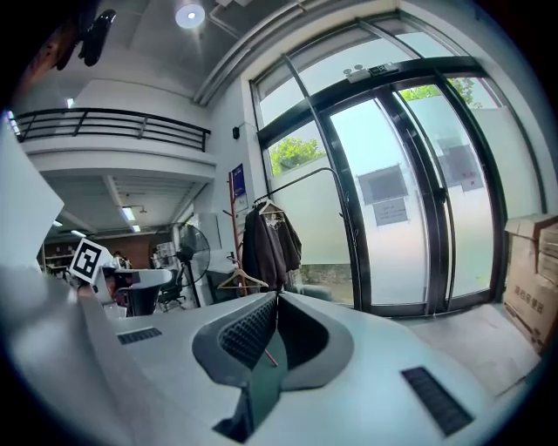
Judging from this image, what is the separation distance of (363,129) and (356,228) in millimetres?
1063

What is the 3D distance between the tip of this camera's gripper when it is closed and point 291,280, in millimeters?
1830

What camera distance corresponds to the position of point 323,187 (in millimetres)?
1421

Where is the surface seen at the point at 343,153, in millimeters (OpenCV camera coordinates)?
(686, -785, 1211)

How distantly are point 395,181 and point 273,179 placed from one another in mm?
1517

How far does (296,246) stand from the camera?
153.6 cm

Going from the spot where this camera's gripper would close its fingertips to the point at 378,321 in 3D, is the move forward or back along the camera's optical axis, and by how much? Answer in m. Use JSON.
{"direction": "back", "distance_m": 0.054}

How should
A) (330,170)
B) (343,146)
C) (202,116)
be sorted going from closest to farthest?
(330,170) < (343,146) < (202,116)

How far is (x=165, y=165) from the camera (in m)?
1.63

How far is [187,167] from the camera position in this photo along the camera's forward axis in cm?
191.7

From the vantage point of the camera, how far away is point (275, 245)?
1226 mm

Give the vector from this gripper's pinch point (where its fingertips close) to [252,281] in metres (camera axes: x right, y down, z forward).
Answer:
(-0.223, 0.412, 0.969)

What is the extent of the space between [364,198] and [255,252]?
3.825 feet

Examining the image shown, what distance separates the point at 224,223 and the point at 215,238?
375mm

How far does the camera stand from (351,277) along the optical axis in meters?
1.28

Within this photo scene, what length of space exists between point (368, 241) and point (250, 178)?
1.56m

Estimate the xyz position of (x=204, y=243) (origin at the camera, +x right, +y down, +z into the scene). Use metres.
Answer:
(-1.309, 0.277, 2.127)

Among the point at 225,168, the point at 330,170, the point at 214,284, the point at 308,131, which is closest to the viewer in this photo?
the point at 330,170

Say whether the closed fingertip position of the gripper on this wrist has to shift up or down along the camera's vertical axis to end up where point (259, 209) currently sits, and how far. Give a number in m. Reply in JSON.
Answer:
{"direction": "up", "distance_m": 0.232}

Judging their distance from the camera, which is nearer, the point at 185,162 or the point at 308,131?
the point at 308,131

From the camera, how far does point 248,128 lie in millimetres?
1743

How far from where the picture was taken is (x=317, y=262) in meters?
1.53

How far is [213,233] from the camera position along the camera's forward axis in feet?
7.40

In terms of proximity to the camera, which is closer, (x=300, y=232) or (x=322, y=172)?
(x=322, y=172)

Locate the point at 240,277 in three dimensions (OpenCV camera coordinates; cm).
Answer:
(-32.0, 40.9, 102.3)

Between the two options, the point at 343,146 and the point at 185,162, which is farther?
the point at 185,162

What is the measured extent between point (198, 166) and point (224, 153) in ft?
1.80
